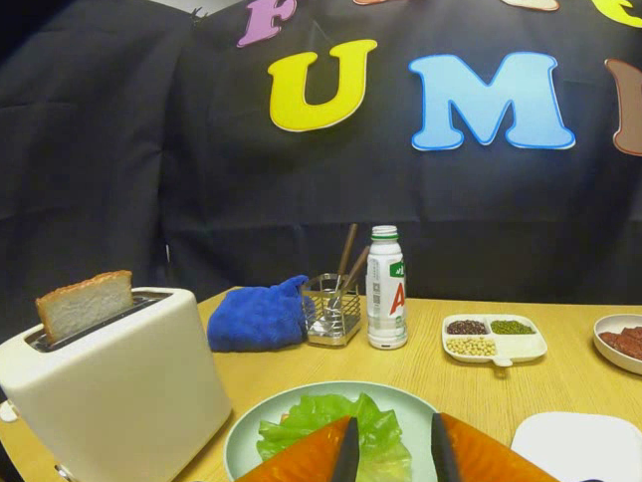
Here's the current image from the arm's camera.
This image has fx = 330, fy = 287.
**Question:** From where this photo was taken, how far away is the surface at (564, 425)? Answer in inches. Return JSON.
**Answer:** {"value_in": 8.1}

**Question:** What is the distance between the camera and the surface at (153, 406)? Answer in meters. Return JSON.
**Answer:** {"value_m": 0.214}

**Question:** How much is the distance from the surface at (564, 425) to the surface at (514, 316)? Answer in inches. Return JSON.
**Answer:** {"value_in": 12.6}

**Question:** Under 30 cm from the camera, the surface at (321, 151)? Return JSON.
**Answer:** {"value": false}

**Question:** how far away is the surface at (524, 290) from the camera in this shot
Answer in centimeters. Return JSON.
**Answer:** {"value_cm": 61.2}

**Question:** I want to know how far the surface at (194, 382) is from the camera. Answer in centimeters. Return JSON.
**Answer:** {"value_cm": 27.1}

